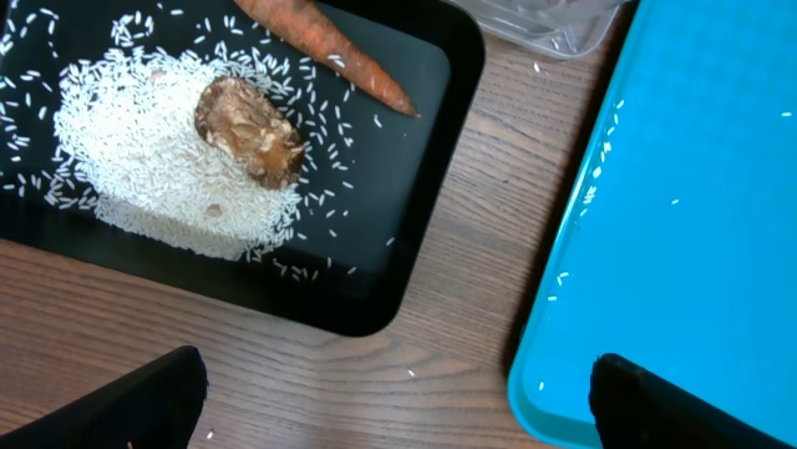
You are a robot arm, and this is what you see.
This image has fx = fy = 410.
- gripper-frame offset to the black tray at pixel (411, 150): 0.3 inches to the right; 0.1 inches up; 7.0 inches forward
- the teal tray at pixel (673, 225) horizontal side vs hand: right
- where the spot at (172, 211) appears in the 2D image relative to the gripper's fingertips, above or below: above
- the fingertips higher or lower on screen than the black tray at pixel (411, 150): lower
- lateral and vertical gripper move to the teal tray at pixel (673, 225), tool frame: 7.4 inches to the right; 1.9 inches down
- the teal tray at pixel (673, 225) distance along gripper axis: 7.0 inches
